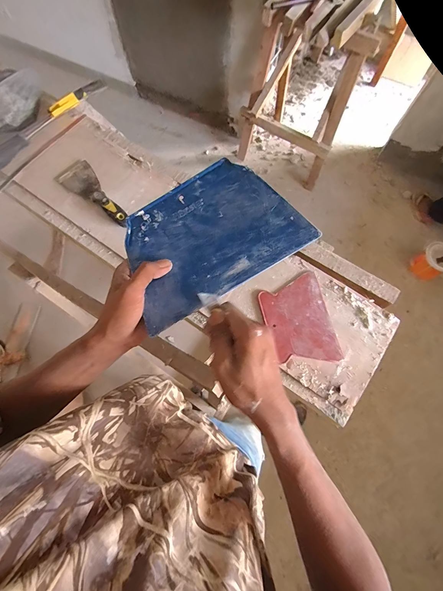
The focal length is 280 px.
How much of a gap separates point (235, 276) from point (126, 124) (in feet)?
6.821

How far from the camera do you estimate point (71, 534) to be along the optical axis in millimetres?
205

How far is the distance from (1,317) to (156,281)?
1.697m

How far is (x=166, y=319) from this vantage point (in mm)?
315

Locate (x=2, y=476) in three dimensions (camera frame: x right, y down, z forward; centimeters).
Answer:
(-16.2, 13.3, 20.5)

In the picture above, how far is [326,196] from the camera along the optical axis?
1720mm

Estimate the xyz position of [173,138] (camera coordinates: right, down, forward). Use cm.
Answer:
(-34.1, -110.6, 195.3)

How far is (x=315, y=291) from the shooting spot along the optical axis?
53.0 centimetres

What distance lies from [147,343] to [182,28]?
1953 mm

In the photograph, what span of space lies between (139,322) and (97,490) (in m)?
0.162

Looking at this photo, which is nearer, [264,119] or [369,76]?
[264,119]

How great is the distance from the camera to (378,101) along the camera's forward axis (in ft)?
6.643

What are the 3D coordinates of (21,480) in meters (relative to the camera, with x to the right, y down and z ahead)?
(-0.152, 0.140, 0.211)

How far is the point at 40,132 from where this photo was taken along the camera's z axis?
63.9 centimetres

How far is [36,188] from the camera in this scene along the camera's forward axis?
1.984ft

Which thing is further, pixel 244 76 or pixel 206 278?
pixel 244 76

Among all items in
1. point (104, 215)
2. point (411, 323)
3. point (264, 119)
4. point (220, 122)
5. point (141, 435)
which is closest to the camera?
point (141, 435)

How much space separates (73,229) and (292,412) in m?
0.550

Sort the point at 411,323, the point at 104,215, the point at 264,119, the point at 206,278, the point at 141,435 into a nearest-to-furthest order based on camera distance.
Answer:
the point at 206,278
the point at 141,435
the point at 104,215
the point at 411,323
the point at 264,119

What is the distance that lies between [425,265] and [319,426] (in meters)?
1.004

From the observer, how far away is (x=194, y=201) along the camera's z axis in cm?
33.6

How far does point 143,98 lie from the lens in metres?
1.913

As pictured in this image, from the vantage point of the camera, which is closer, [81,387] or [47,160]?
[81,387]
